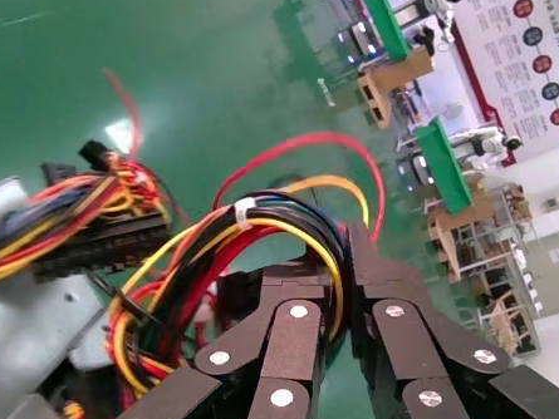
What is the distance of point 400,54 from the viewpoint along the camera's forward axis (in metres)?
5.107

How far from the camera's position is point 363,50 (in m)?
5.363

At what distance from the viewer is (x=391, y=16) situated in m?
5.020

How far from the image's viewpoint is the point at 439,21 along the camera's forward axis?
17.333 ft

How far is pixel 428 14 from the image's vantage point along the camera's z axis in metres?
5.233
